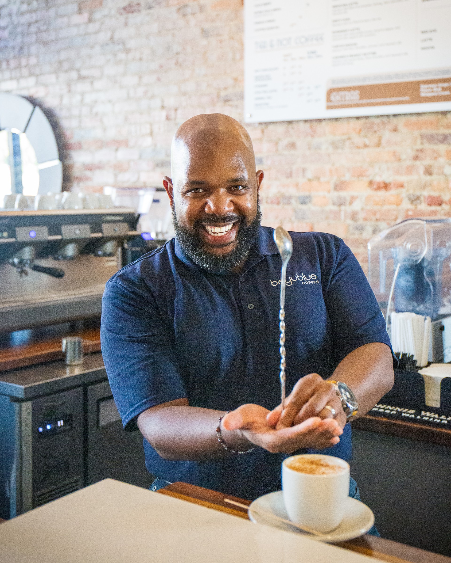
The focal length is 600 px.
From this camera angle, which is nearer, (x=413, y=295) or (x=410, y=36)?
(x=413, y=295)

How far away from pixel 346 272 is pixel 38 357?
50.9 inches

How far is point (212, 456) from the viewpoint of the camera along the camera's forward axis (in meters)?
1.08

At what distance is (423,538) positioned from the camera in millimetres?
1643

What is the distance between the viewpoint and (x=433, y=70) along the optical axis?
245 centimetres

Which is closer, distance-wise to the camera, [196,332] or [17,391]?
[196,332]

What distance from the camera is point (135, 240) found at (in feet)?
9.62

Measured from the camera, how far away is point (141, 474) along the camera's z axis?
93.3 inches

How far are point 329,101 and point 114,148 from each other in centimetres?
138

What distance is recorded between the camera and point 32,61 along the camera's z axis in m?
3.83

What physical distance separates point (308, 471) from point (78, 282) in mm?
1918

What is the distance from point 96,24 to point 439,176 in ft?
7.30

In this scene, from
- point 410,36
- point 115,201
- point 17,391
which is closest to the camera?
point 17,391

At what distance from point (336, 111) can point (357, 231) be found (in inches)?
21.9

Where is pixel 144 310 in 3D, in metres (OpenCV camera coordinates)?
(-0.18, 0.06, 1.30)

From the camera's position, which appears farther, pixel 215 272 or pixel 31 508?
pixel 31 508

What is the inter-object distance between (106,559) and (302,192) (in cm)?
242

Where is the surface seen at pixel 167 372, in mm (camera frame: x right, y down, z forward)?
(-118, 186, 1219)

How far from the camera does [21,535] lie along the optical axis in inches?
26.7

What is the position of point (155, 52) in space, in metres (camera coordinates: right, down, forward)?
(-0.39, -1.28, 3.33)

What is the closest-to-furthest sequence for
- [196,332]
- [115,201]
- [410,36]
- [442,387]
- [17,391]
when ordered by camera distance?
[196,332], [442,387], [17,391], [410,36], [115,201]

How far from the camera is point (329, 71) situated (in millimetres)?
2719

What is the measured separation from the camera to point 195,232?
1.37 meters
